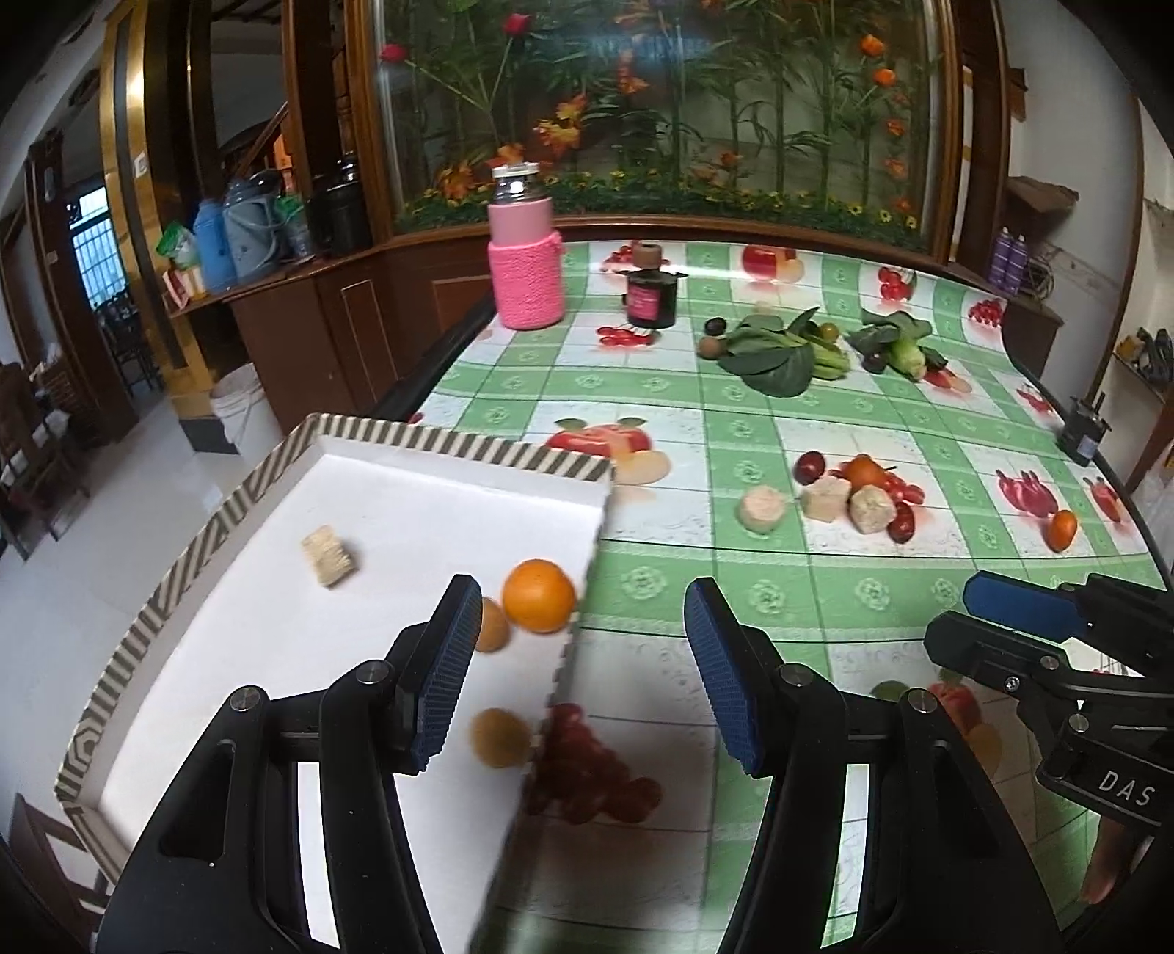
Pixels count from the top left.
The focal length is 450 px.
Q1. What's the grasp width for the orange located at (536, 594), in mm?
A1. 33 mm

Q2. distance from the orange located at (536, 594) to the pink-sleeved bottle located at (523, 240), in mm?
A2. 377 mm

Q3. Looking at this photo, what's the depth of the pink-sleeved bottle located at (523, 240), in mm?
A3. 422 mm

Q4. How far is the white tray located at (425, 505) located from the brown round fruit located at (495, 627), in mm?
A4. 114 mm

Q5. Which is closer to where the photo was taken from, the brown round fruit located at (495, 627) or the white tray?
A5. the brown round fruit

